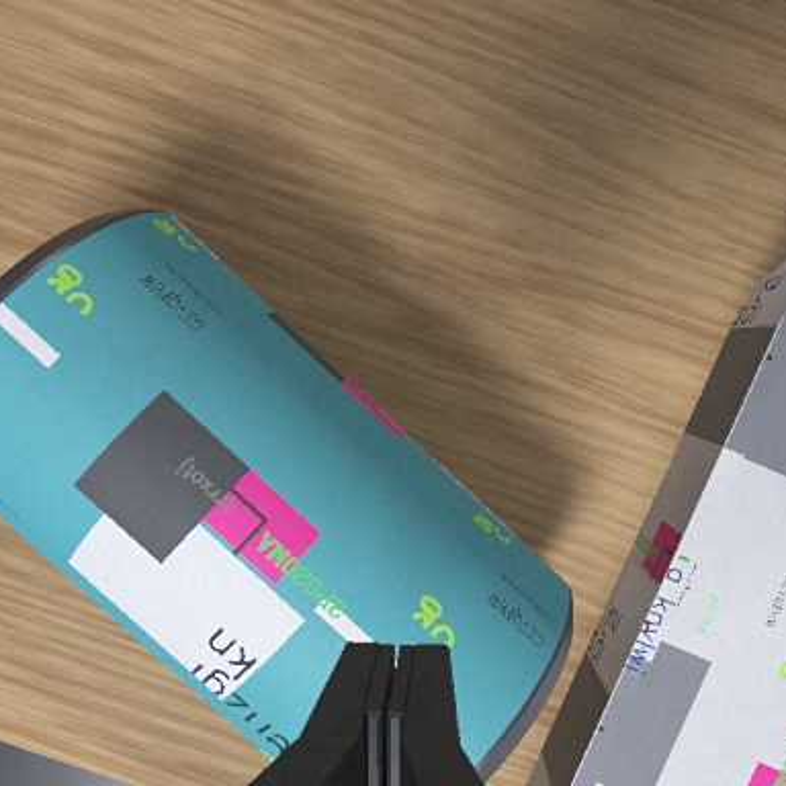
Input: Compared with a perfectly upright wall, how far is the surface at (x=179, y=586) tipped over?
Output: Approx. 73°.
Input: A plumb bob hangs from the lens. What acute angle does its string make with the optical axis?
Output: Approx. 4°.
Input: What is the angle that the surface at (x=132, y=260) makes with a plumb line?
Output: Approx. 41°.
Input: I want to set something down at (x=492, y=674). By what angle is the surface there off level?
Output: Approx. 29°.
